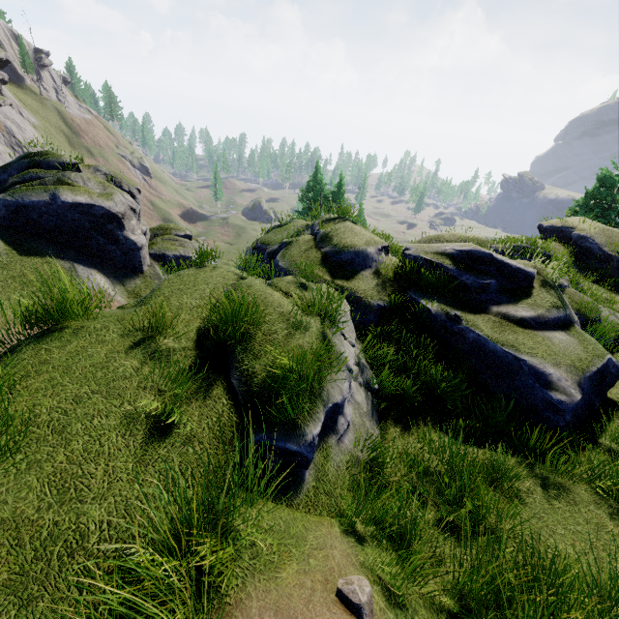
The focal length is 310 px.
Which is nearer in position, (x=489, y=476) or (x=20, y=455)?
(x=20, y=455)

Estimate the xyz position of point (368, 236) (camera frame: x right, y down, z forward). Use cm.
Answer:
(196, -241, 1022)

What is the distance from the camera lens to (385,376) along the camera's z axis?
6.94 m

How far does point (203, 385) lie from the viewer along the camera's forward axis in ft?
13.6

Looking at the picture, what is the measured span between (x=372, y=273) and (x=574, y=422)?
5.88 meters

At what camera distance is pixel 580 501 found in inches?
189

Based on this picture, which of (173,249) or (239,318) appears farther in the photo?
(173,249)

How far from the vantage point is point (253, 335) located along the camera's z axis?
471 cm

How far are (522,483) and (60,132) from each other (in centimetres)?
8899

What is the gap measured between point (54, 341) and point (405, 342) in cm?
721

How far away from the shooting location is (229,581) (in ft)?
7.95

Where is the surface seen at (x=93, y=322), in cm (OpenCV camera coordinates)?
(-322, 19, 461)

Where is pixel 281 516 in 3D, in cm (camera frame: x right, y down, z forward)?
(-30, 223, 333)

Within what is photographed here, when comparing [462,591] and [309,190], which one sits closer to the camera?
[462,591]

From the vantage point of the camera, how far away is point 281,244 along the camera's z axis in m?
10.8

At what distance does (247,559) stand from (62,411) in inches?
92.9

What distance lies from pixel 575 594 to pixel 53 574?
4983 millimetres

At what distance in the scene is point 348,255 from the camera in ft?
30.0

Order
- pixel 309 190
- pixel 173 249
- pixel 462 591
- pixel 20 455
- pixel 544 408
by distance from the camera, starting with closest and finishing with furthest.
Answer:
pixel 20 455 < pixel 462 591 < pixel 544 408 < pixel 173 249 < pixel 309 190

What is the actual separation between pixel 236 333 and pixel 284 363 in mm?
873

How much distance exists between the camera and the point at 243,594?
2.32m

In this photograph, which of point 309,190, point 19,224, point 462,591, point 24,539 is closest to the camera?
point 24,539

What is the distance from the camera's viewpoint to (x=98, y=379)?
3.66 m
